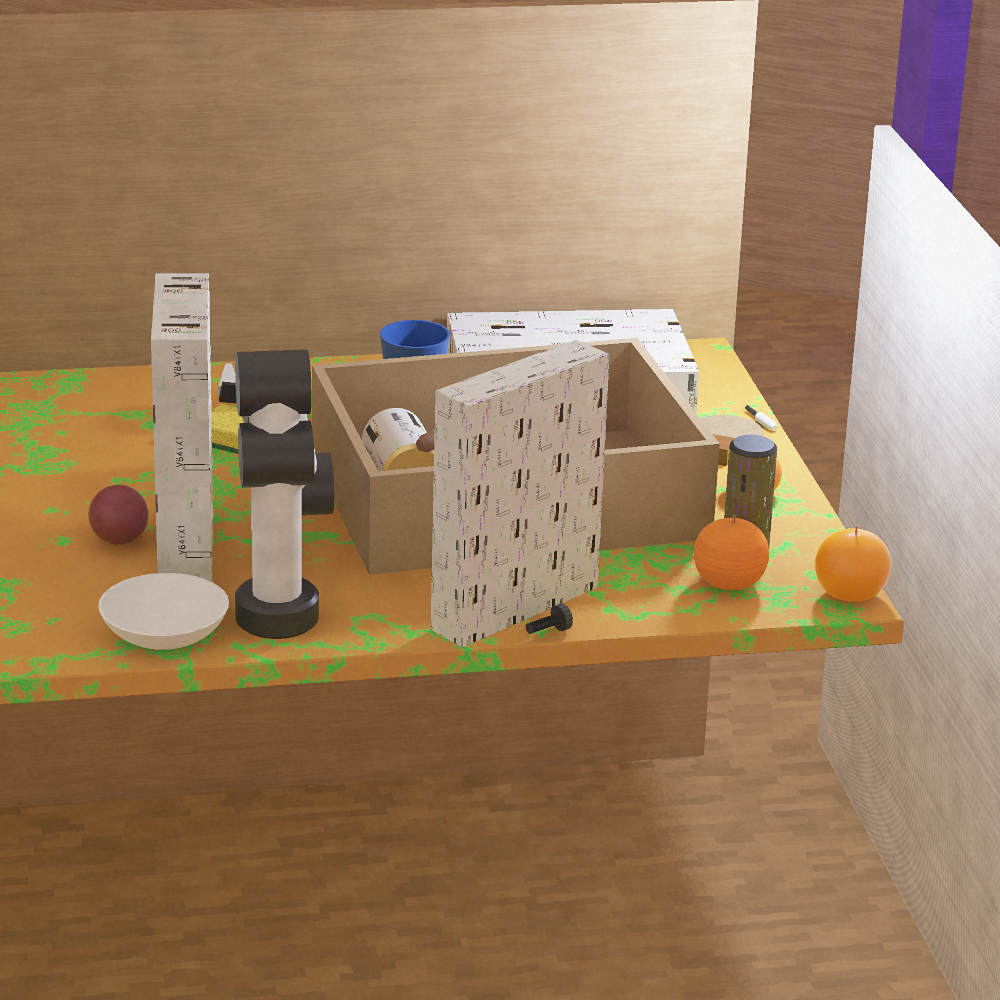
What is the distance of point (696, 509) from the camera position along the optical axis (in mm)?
3207

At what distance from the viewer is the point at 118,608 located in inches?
118.48

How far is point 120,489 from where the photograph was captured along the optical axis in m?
3.15

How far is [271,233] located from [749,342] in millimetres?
1938

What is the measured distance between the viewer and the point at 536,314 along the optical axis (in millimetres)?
3647

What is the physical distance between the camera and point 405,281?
3623 millimetres

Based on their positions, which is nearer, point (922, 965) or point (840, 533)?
point (840, 533)

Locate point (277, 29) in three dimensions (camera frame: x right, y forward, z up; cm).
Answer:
(-26.9, 344.2, 56.9)

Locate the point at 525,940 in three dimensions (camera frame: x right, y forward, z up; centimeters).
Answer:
(3.2, 362.8, -56.1)

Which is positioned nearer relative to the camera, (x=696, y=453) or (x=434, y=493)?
(x=434, y=493)

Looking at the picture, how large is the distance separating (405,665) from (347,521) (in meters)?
0.29

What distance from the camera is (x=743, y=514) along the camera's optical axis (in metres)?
3.16

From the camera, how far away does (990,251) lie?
3287mm

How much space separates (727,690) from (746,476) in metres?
1.11

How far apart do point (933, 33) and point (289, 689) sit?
1.82m

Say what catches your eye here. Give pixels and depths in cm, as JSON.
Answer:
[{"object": "bolt", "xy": [555, 619], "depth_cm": 301.8}]

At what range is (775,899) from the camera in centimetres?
372.5
